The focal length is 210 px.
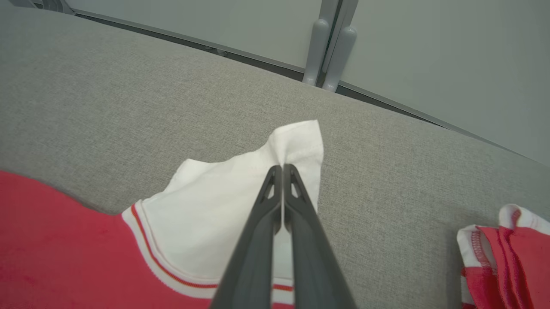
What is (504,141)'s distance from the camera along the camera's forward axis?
0.56 meters

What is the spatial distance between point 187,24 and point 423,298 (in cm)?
81.7

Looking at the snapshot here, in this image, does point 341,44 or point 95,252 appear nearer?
point 95,252

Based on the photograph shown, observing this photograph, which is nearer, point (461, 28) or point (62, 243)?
point (62, 243)

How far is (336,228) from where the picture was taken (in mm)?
185

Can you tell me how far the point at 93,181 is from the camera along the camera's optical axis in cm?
19.3

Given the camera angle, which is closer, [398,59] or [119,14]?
[398,59]

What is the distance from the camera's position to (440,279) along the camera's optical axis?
0.17m

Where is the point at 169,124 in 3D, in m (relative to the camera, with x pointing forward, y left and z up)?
(0.224, 0.111, 0.031)

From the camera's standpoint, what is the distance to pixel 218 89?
0.833ft

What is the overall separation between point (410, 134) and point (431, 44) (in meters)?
0.36

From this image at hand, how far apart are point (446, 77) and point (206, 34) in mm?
680

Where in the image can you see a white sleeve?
(224, 205)

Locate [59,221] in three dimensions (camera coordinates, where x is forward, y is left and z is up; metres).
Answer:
(0.174, 0.183, -0.059)

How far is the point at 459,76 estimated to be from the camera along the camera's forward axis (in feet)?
1.58

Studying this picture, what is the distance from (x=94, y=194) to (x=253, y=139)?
15.5cm

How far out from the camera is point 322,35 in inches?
20.87

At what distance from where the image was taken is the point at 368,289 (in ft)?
0.55
